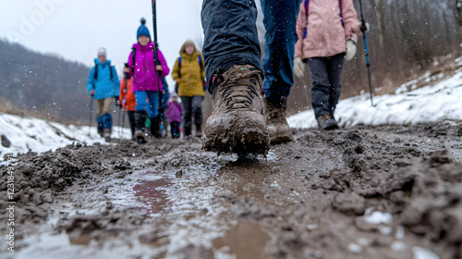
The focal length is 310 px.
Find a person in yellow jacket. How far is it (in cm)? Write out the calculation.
Location: (190, 85)
Opposite edges: (188, 41), (196, 136)
Apparent size = √((196 - 188)² + (136 - 41)²) = 95 px
True size ≈ 141.1 cm
Depth = focal length × true size / apparent size = 310 × 141.1 / 95 = 460.4 cm
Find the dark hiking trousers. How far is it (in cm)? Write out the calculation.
Location: (325, 82)
Opposite edges: (322, 114), (328, 56)
Apparent size = √((328 - 322)² + (114 - 56)²) = 58 px
True size ≈ 60.2 cm
Depth = focal length × true size / apparent size = 310 × 60.2 / 58 = 321.8 cm
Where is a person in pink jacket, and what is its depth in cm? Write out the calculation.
Location: (146, 81)
Opposite edges: (143, 18), (145, 141)
Apparent size = √((145 - 143)² + (141 - 18)²) = 123 px
True size ≈ 162.3 cm
Depth = focal length × true size / apparent size = 310 × 162.3 / 123 = 409.0 cm
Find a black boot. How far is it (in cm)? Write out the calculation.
Location: (139, 127)
Opposite edges: (139, 111), (139, 143)
Apparent size = 143 - 111 = 32 px
True size ≈ 41.2 cm
Depth = focal length × true size / apparent size = 310 × 41.2 / 32 = 399.1 cm
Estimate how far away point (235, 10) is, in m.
1.76
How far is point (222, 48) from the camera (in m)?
1.73
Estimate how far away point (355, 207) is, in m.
1.12
